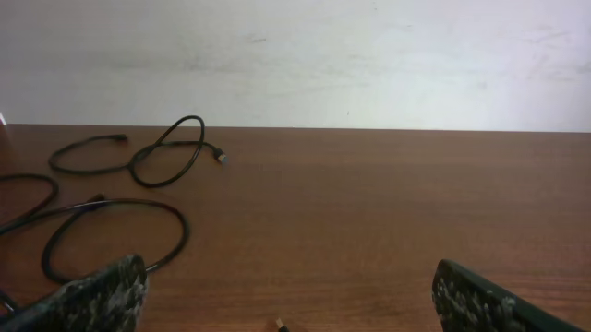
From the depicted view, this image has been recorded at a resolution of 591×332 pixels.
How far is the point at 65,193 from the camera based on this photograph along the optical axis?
416 mm

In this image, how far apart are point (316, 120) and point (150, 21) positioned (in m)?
0.35

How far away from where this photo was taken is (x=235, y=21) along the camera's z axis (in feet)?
1.75

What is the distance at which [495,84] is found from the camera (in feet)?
1.97

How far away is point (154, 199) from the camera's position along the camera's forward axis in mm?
410

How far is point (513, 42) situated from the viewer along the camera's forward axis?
0.56m

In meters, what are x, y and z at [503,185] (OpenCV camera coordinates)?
(0.324, 0.030, 0.463)

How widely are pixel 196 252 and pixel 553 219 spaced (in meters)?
0.46

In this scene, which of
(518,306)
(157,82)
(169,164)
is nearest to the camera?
(518,306)

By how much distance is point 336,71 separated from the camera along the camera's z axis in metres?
0.58

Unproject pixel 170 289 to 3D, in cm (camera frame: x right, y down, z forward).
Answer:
(-12.1, 11.8, 28.7)

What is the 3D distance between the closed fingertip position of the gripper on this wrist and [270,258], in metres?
0.24

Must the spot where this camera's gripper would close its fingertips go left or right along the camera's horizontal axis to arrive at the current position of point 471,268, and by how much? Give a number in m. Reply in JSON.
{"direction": "right", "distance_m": 0.189}

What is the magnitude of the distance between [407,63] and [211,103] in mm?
395

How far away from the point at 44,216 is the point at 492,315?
18.50 inches

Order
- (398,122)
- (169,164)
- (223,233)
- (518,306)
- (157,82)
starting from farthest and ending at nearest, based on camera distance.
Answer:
(398,122) → (157,82) → (169,164) → (223,233) → (518,306)

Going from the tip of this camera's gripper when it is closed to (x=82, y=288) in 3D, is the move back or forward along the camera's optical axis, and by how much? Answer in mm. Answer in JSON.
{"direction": "back", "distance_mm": 27}

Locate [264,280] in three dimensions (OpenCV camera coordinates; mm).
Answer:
(-31, 114, 300)

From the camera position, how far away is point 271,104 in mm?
609

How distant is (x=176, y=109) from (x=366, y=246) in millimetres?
467

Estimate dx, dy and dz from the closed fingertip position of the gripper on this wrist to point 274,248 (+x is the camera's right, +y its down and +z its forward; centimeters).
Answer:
(-2.3, 5.8, 24.2)

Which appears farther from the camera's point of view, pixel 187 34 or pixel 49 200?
pixel 187 34

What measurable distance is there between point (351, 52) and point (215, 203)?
375 millimetres

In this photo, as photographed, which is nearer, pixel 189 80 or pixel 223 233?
pixel 223 233

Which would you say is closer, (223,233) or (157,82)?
(223,233)

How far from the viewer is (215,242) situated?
344 mm

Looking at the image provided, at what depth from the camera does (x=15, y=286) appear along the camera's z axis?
0.28m
